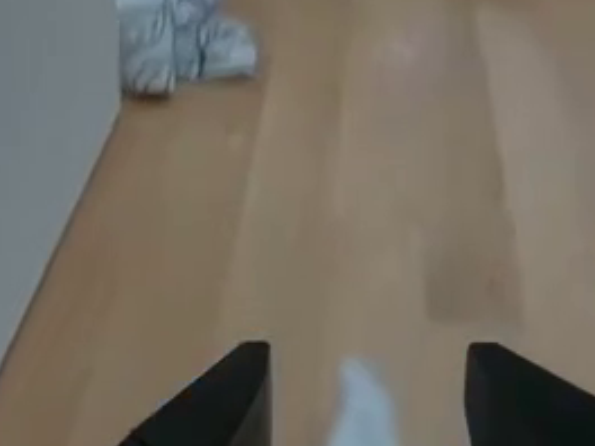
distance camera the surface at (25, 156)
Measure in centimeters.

27.3 cm.

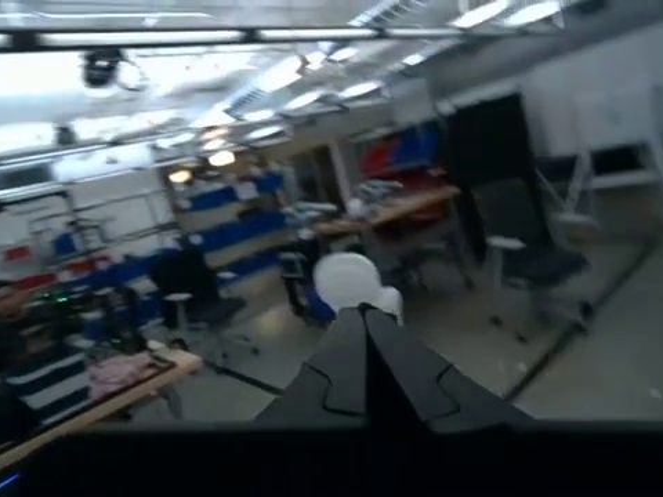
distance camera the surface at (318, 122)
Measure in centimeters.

537.5 cm.

